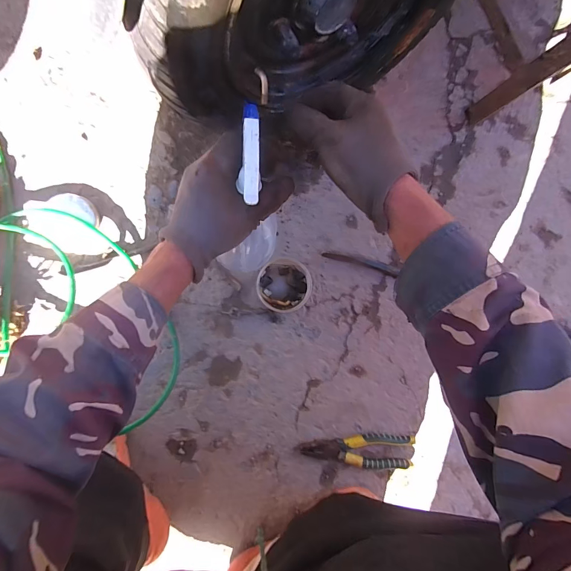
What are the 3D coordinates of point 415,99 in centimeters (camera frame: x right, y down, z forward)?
(22.8, -32.6, 59.6)

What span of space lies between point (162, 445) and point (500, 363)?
1.644 ft

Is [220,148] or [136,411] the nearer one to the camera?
[220,148]

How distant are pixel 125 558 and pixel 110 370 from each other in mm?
294

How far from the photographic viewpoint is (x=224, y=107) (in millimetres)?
338

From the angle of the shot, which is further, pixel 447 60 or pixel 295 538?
pixel 447 60

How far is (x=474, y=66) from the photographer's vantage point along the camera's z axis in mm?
593

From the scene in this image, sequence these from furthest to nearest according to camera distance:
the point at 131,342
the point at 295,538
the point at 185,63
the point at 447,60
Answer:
the point at 447,60 > the point at 295,538 > the point at 131,342 > the point at 185,63

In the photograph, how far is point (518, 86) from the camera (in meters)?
0.48

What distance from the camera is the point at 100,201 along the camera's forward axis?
1.773ft

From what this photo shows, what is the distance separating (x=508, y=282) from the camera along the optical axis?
0.826ft

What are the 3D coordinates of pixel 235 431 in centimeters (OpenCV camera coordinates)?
(-8.3, 24.3, 56.4)

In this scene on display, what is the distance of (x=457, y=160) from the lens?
0.59 metres

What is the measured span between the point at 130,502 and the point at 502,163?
798 mm

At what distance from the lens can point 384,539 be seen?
0.35m

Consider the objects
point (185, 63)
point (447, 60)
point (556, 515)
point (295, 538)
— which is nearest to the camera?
point (556, 515)

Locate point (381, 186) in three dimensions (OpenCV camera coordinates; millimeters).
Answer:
(80, -82, 284)

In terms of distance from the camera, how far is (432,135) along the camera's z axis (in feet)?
1.94

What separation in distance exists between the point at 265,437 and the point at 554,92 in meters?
0.79

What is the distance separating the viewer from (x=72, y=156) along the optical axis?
532mm

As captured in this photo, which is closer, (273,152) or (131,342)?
(131,342)

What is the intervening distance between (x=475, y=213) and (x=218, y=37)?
51.4 centimetres

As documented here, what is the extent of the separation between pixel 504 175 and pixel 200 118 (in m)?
0.54
